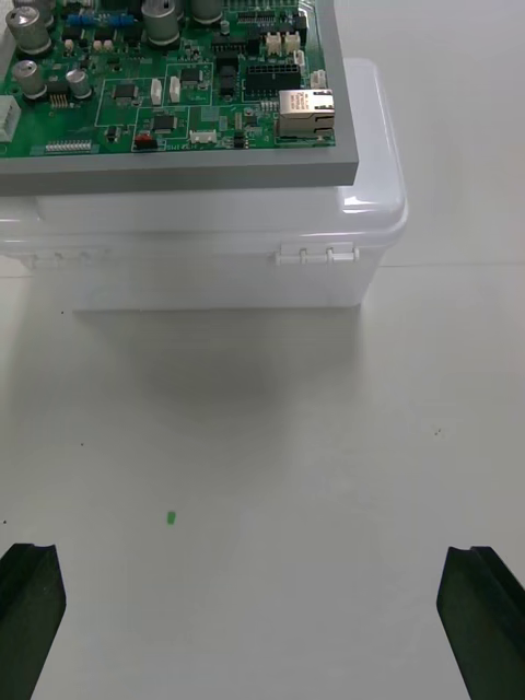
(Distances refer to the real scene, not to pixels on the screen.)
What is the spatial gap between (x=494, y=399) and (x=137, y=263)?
0.869 feet

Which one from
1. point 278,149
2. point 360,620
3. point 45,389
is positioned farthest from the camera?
point 45,389

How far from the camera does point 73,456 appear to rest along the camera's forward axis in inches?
11.83

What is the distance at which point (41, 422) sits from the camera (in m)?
0.310

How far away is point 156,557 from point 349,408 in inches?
6.44

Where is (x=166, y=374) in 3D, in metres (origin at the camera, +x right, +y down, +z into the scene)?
(-0.068, 0.018, 0.325)

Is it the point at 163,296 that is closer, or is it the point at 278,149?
the point at 278,149

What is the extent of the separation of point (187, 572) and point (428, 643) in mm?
148

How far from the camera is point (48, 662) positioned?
0.823 feet

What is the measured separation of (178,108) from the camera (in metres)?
0.214

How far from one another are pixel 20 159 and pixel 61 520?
0.722ft

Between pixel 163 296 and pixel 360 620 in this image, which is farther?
pixel 163 296

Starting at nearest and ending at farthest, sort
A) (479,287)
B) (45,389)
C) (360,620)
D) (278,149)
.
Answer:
(278,149) < (360,620) < (45,389) < (479,287)

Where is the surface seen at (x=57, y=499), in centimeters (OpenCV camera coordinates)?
(-13.5, 10.0, 28.9)

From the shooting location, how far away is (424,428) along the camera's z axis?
303 mm

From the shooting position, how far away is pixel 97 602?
26.4 centimetres

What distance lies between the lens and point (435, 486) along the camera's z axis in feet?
0.939

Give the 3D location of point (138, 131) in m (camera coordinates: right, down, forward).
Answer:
(-0.058, -0.107, 0.208)

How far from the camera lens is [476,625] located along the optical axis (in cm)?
8.6

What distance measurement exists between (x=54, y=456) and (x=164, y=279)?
14.7 centimetres

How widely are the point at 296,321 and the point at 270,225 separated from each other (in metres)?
0.114

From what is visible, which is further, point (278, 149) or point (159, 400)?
point (159, 400)

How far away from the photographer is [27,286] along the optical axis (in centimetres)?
35.7
